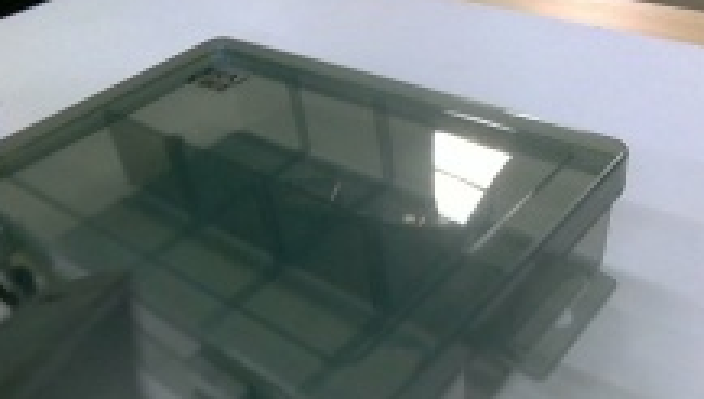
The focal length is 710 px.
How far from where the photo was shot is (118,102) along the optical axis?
0.294 meters

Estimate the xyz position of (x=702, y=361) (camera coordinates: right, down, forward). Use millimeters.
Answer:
(103, 47, 197)

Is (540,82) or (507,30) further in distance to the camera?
(507,30)

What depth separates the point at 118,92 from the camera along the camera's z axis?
296mm

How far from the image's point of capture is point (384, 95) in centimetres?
27.2

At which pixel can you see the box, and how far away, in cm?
(326,222), 22.7 cm

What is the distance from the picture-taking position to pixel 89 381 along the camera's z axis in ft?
0.249

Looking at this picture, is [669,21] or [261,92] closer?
[261,92]

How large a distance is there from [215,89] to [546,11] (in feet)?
0.893

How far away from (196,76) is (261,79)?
2.7 centimetres

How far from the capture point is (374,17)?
0.453 metres

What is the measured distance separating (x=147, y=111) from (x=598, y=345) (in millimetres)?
204

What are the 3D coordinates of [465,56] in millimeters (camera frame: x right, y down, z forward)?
(63, -77, 389)

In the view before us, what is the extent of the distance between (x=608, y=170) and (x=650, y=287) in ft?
0.168

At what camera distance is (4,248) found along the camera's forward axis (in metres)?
0.233

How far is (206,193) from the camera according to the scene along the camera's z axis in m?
0.272

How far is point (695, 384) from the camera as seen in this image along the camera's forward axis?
191 mm

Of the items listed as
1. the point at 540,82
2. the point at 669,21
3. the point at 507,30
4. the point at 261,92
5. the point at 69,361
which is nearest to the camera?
the point at 69,361
